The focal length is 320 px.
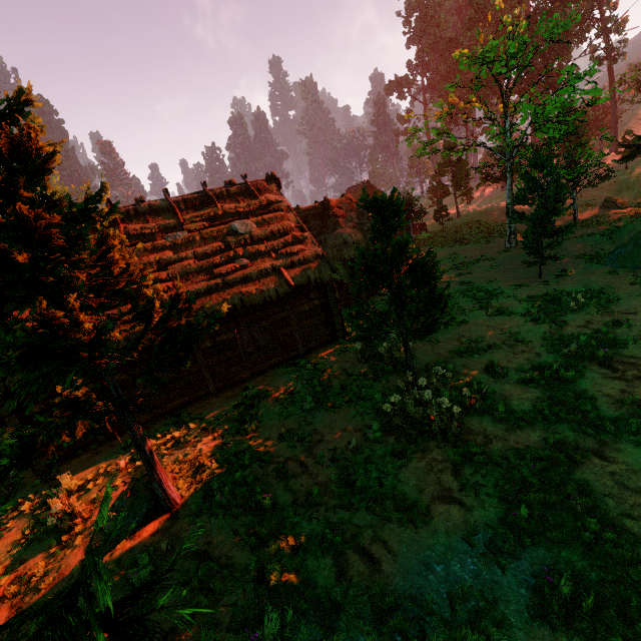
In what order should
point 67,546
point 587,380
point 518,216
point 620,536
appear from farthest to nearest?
point 518,216, point 587,380, point 67,546, point 620,536

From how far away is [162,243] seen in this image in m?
12.8

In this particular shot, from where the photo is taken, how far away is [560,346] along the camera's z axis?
10.6 m

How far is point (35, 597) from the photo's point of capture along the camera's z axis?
249 inches

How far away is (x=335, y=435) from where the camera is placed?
359 inches

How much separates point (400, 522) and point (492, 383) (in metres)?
5.51

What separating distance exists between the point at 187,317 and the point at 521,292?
51.5ft

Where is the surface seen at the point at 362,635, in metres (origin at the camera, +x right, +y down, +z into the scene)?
(0.60, 4.52, 4.60)

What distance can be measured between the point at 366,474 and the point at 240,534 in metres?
2.98

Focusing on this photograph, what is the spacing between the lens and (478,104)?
2269 centimetres

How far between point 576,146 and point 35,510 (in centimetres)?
3329

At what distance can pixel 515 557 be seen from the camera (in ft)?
16.8

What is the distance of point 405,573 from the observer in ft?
17.3

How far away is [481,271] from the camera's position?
2120 centimetres

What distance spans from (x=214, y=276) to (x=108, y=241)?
18.3 ft

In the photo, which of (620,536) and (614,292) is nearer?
(620,536)

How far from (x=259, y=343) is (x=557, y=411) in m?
10.2

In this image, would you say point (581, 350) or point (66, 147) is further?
point (66, 147)

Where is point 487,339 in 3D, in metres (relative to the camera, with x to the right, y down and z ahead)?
(6.48, 0.72, 12.45)

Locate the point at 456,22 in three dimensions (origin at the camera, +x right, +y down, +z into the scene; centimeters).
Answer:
(2784, -6113, 6575)

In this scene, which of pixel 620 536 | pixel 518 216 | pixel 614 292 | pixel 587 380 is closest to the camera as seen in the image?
pixel 620 536

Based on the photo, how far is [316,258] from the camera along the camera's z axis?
45.6ft
